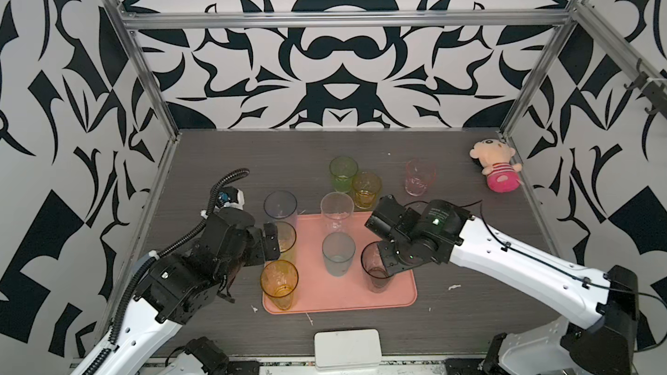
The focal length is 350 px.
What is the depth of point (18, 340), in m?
0.64
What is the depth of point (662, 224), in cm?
69.4
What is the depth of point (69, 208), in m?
0.78
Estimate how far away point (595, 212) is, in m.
0.88
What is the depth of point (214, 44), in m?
1.03
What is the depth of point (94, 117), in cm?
87.1
